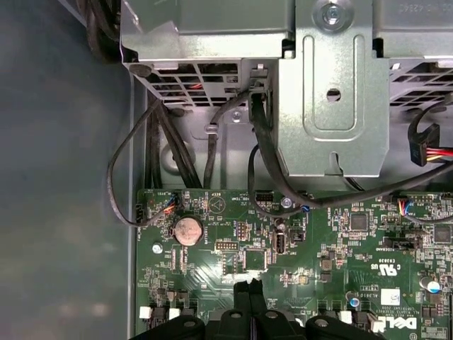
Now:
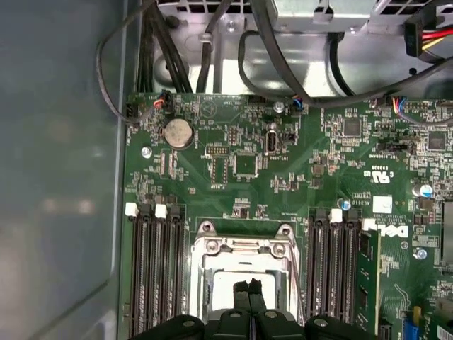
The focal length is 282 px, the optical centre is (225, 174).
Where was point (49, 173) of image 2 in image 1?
[69, 321]
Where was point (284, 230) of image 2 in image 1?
hidden
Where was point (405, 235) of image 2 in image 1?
[414, 327]
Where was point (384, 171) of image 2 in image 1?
[391, 264]
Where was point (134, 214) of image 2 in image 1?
[148, 317]
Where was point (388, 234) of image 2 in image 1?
[397, 325]
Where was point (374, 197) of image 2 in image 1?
[382, 289]
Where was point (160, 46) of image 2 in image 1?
[166, 138]
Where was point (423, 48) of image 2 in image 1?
[427, 160]
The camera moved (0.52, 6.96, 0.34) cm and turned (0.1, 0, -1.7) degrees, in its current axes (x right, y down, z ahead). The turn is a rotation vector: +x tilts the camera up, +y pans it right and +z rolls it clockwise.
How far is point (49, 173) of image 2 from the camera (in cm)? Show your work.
Same point in image 1: (69, 321)
Lens distortion: small
Corrected for the turn = (69, 321) rotated by (-0.1, 0, 1.7) degrees = (65, 317)
Disparity in y = 317 − 173 = 144 px
Pixels from centre = 317 − 174 = 143 px
Depth = (focal length × move down − pixels from centre × move ahead) / disparity = (282 × 6.96 − 143 × 0.34) / 144 = (1962.72 − 48.62) / 144 = 1914.1 / 144 = 13.3 cm
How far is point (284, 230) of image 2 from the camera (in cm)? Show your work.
Same point in image 1: hidden, so can't triangulate
Depth by eye ≈ 19.8 cm
